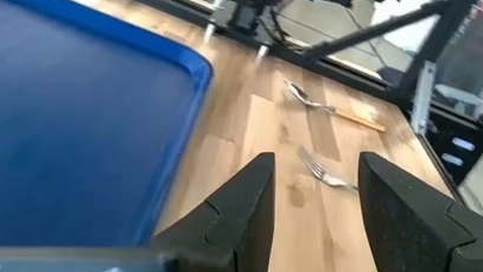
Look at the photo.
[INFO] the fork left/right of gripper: right
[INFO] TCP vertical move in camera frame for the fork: down
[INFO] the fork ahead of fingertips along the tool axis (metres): 0.301
